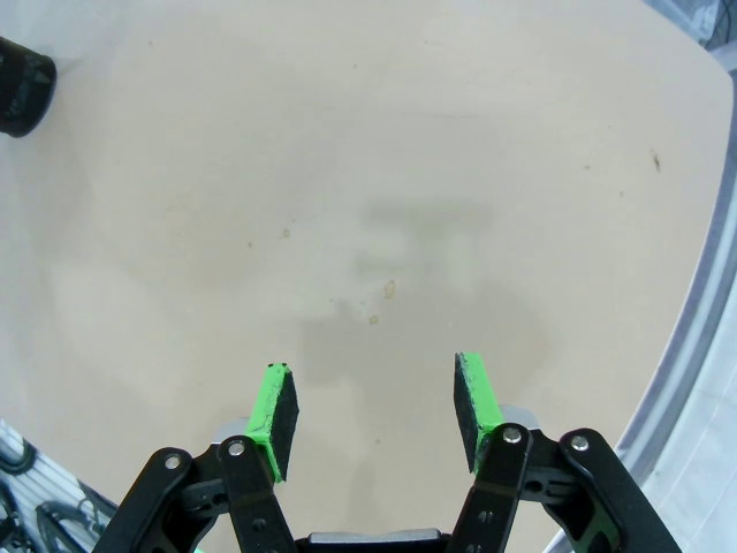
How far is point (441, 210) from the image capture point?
0.263 meters

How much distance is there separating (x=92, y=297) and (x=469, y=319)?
0.923 ft

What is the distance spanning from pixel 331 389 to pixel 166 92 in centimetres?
24.5

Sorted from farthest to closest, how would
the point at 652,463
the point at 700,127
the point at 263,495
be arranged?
the point at 652,463
the point at 700,127
the point at 263,495

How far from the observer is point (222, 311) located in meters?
0.274

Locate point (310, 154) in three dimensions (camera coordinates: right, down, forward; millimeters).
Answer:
(-38, -84, 261)

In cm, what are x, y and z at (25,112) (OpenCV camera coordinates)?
(-28.9, -14.4, 24.3)

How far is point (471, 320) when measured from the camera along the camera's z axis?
0.270m

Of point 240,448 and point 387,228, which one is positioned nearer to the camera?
point 240,448

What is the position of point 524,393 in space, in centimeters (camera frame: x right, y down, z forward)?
(10.9, 7.7, 27.5)

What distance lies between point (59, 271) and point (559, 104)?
402 millimetres

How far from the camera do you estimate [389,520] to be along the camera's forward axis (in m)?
0.289

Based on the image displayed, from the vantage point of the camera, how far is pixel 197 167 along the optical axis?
26.4cm

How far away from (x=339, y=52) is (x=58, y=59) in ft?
0.849

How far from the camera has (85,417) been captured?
288 mm

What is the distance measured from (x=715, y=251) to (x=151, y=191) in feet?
1.514

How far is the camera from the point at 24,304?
280 millimetres

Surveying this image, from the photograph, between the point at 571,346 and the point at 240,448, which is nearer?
the point at 240,448

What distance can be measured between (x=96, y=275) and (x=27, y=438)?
0.684 ft

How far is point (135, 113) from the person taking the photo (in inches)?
10.27

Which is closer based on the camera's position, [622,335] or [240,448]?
[240,448]

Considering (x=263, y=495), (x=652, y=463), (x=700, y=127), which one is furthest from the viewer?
(x=652, y=463)

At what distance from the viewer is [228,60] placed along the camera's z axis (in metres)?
0.255
